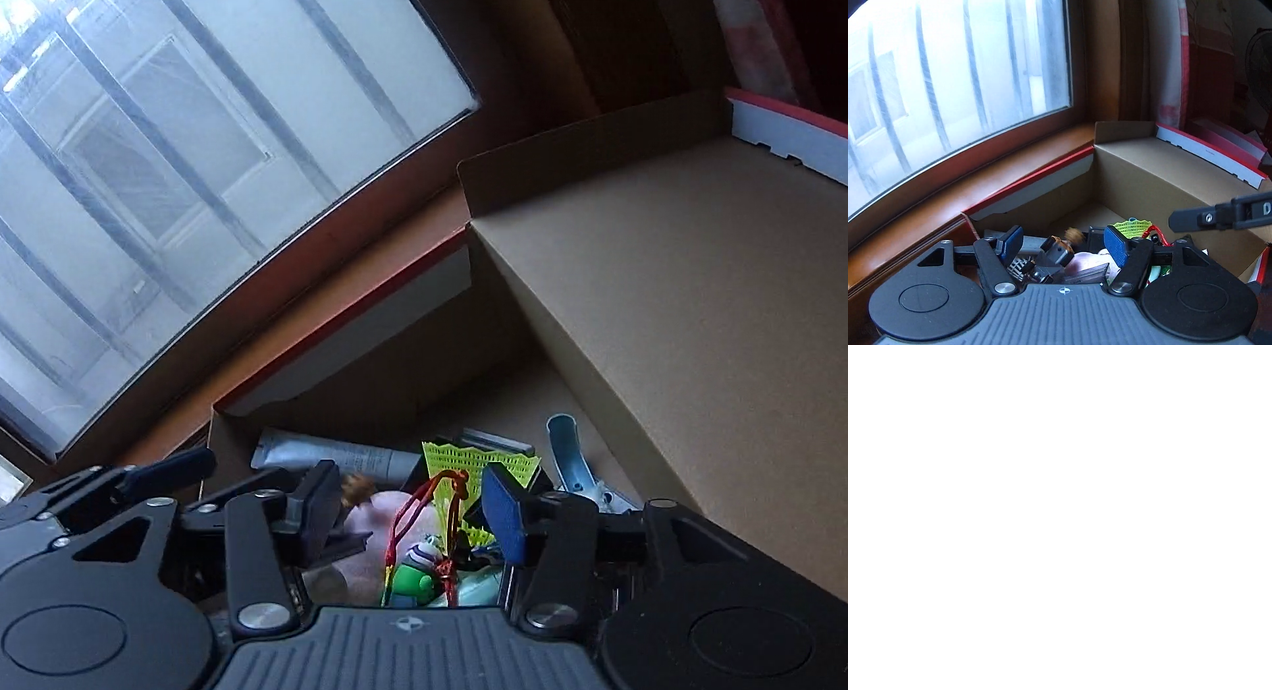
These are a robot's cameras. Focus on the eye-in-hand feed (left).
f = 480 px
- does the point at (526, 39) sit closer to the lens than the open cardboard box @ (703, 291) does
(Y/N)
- N
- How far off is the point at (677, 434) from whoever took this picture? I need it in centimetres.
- ~15.0 cm
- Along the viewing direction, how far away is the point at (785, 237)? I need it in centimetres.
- ~20.5 cm
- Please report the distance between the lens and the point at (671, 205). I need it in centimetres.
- ~25.8 cm
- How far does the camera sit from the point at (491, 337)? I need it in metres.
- ~0.345 m
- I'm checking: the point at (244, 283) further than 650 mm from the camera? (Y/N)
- N
